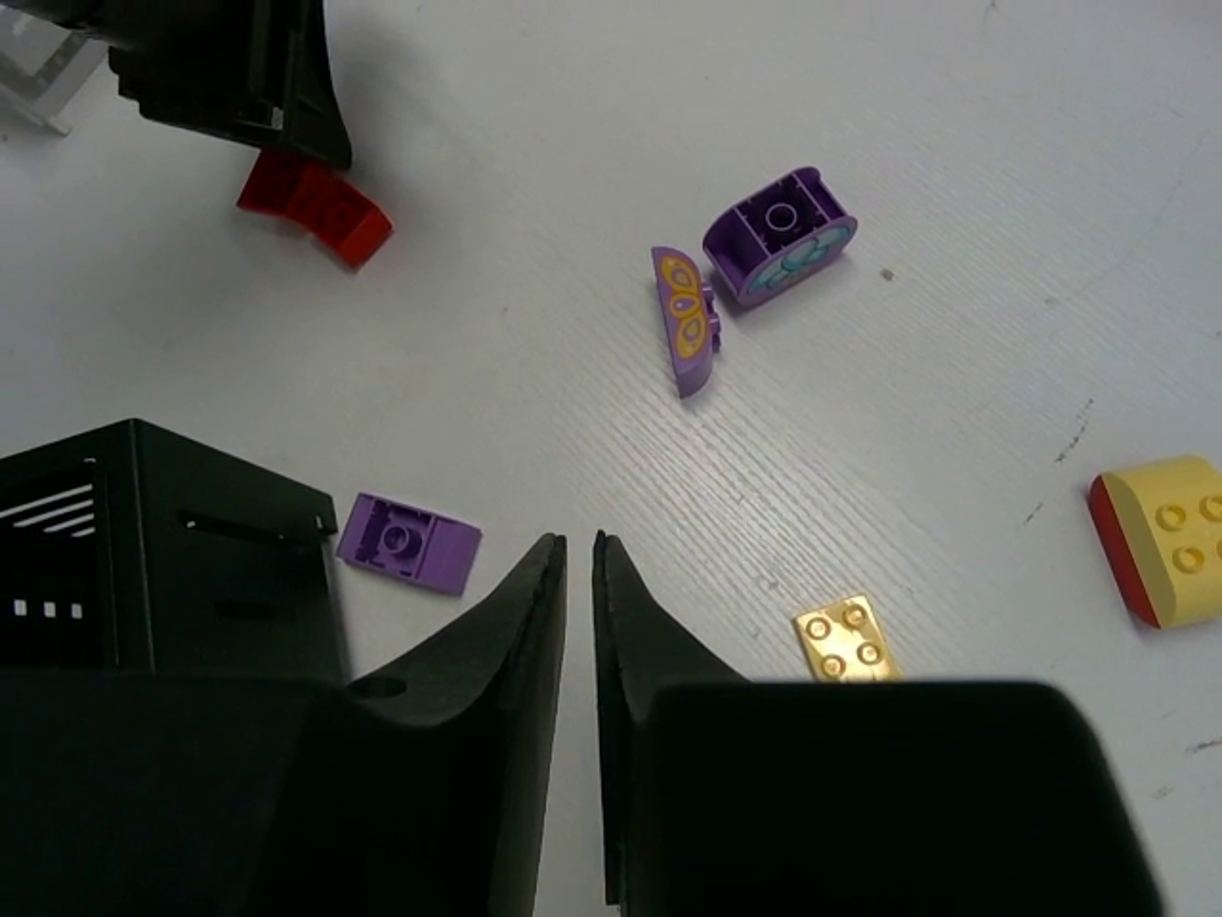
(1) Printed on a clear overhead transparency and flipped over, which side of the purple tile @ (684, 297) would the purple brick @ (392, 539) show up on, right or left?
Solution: right
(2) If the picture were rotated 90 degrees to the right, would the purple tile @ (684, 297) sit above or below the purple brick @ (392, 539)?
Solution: below
